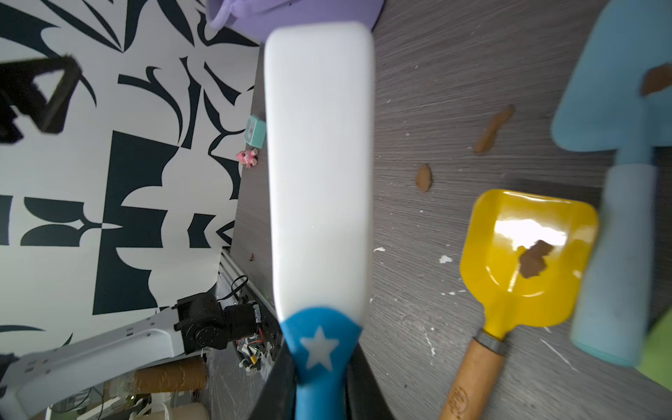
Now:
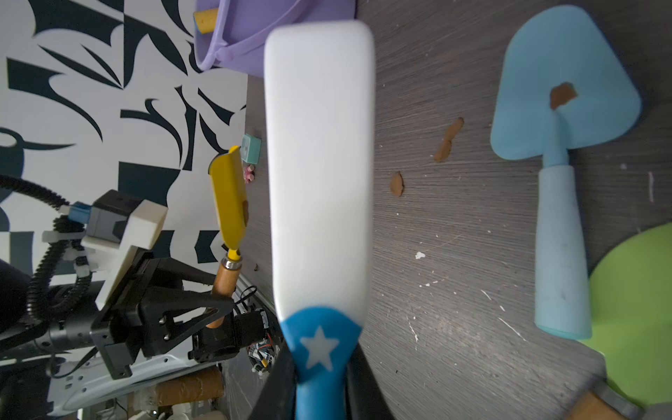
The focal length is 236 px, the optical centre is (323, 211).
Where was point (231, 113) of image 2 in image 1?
[237, 93]
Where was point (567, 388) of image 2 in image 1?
out of view
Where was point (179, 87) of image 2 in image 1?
[184, 58]
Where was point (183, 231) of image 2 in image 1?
[177, 214]
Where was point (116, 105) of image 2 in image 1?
[113, 69]
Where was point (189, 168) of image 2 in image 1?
[188, 146]
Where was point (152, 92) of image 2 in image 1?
[155, 59]
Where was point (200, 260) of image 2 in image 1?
[191, 245]
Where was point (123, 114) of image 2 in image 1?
[121, 80]
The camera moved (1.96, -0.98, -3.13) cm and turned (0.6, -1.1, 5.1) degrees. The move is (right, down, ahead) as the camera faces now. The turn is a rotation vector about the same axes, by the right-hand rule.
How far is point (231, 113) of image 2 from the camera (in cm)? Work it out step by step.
In image 1: (237, 93)
Lens distortion: small, but non-square pixels can throw off triangulation
Depth ≈ 69.4 cm
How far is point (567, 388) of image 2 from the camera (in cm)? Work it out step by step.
In image 1: out of view, so can't triangulate
Depth ≈ 16.1 cm
